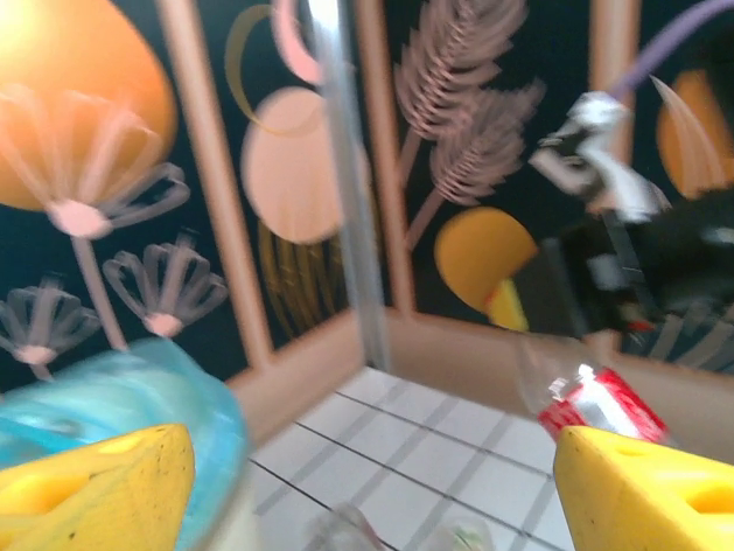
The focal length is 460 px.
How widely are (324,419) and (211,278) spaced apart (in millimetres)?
306

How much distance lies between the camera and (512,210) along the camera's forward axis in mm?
690

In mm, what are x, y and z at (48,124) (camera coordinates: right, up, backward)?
(-347, 164, -498)

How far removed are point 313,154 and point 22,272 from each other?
18.05 inches

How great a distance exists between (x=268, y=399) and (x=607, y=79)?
0.679 metres

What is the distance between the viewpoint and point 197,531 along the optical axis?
234 mm

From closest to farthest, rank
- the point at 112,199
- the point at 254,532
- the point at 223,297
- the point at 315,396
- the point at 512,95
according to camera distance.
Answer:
1. the point at 254,532
2. the point at 112,199
3. the point at 512,95
4. the point at 223,297
5. the point at 315,396

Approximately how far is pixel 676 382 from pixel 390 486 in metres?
0.412

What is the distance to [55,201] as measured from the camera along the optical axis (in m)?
0.512

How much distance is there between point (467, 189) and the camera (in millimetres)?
725

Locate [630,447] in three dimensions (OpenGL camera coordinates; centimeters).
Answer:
(4.6, -3.0, -8.0)

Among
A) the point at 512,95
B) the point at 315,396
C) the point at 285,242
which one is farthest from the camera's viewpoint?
the point at 315,396

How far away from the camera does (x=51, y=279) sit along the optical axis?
51.9cm

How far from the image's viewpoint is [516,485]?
0.600m

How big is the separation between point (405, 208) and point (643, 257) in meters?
0.585

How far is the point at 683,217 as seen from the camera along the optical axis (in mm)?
234

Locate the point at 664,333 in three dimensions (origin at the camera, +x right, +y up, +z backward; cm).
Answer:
(39.5, -7.7, -60.8)

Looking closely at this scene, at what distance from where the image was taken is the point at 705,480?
70 millimetres

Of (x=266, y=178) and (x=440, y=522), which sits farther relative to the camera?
(x=266, y=178)

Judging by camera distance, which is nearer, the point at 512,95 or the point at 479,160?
the point at 512,95

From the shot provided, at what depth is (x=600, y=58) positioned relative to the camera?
1.773 feet

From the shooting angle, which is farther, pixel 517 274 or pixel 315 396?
pixel 315 396

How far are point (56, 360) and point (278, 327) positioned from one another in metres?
0.329
